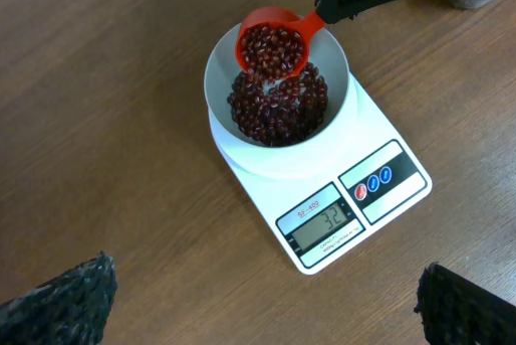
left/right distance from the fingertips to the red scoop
Right by 0.1 in
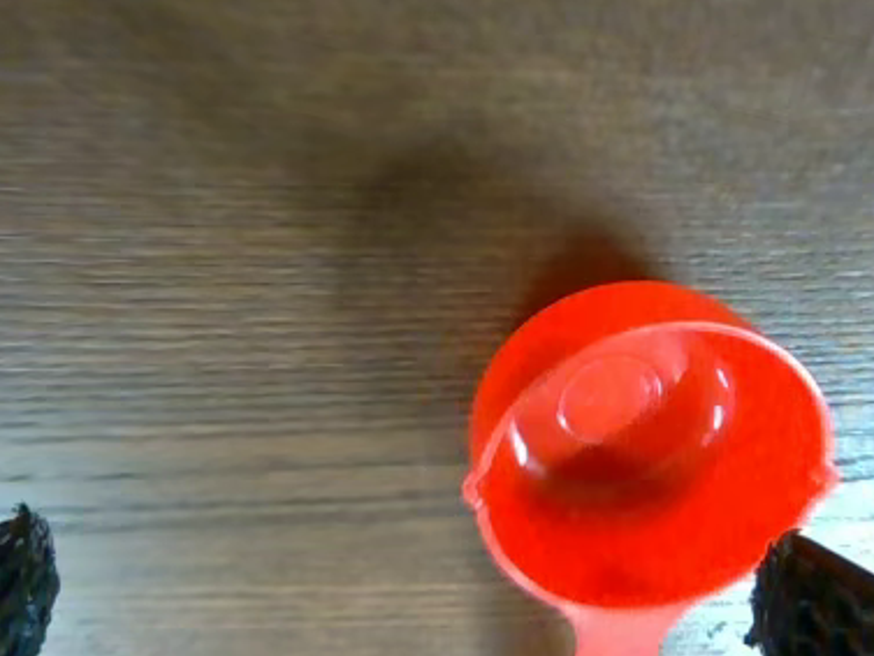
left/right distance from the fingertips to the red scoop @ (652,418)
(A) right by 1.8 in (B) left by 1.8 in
A
